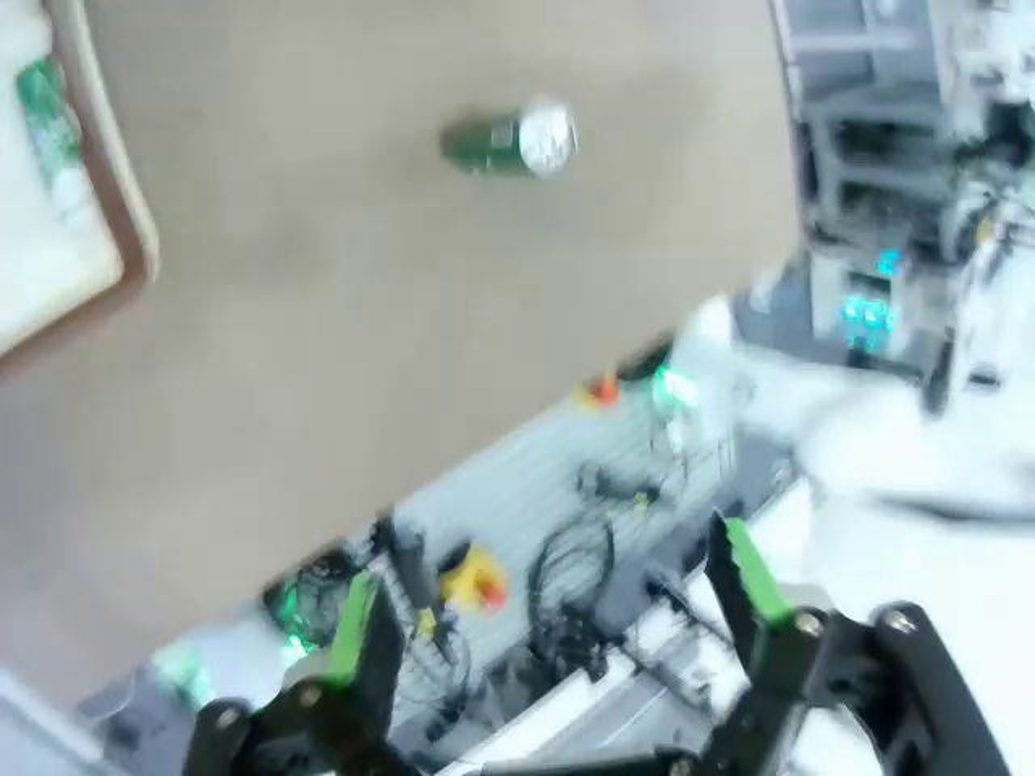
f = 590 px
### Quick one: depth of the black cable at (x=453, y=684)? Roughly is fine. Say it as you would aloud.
thirty-seven inches

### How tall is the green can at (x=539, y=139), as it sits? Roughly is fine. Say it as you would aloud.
five inches

